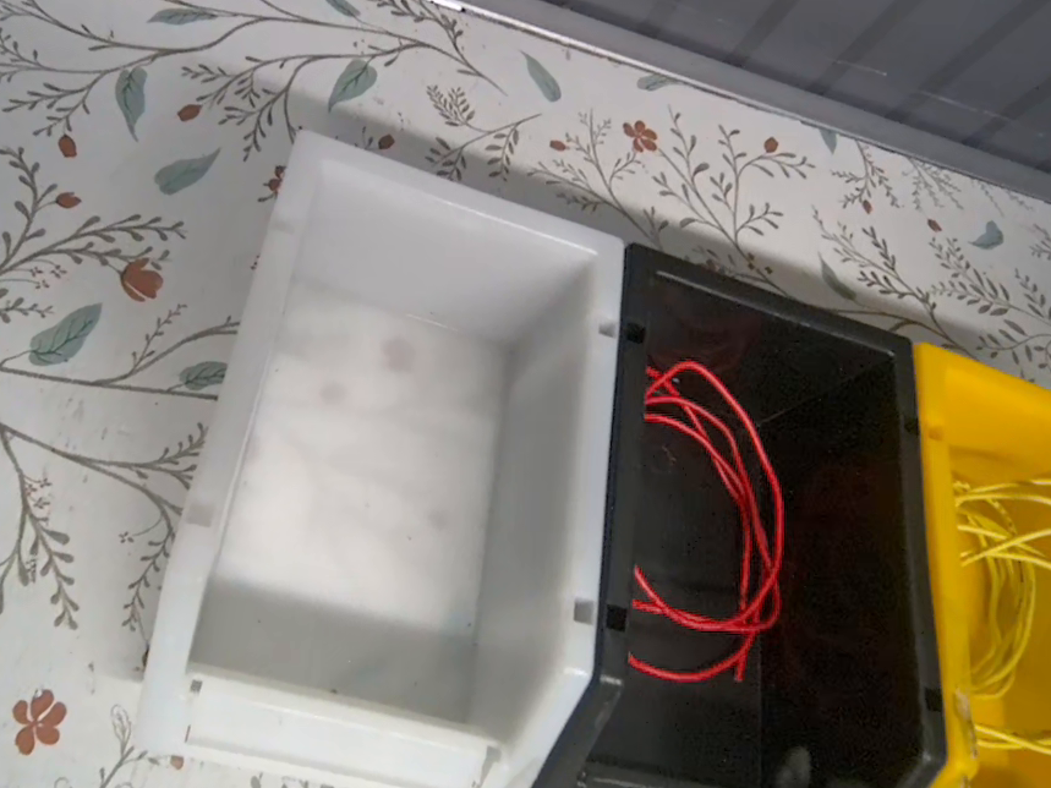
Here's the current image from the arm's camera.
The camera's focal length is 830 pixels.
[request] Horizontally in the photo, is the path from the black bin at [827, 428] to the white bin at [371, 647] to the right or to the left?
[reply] Left
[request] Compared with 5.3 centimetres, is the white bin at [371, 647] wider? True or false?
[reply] True
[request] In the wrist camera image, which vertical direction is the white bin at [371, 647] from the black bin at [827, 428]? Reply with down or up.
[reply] Down
